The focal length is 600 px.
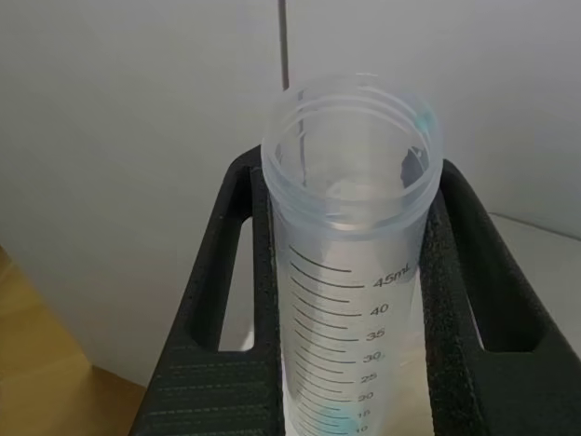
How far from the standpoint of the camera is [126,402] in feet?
3.663

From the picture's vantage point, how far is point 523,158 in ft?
1.041

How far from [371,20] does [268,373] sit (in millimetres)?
242

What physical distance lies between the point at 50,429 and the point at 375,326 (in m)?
1.132

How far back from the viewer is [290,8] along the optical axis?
0.301 m

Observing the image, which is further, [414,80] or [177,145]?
[177,145]

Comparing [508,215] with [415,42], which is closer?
[415,42]

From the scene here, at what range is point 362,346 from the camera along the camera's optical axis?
135 millimetres

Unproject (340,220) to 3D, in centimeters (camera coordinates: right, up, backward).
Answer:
(0.9, 0.0, -10.5)

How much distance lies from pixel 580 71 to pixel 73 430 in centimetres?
108.2

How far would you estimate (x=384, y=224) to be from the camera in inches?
4.18

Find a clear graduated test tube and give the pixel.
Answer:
(343, 302)

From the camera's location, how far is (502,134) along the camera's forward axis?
1.018 feet

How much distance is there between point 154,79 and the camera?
0.399 meters

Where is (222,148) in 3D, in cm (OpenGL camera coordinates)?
(-4.8, 5.0, -42.8)

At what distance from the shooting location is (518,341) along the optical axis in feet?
0.287

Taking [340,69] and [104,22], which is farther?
[104,22]
